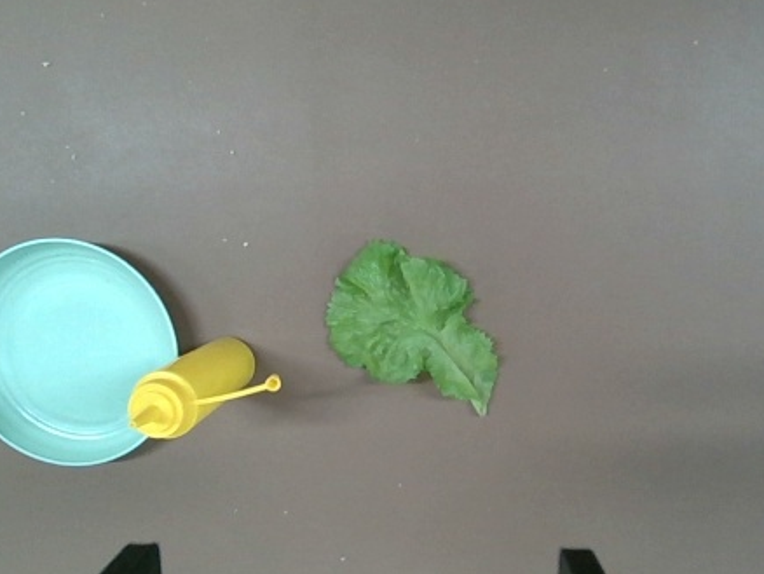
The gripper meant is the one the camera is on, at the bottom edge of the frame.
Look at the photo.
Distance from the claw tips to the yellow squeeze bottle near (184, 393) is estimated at 31.6 centimeters.
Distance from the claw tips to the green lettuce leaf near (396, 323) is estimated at 40.5 centimeters.
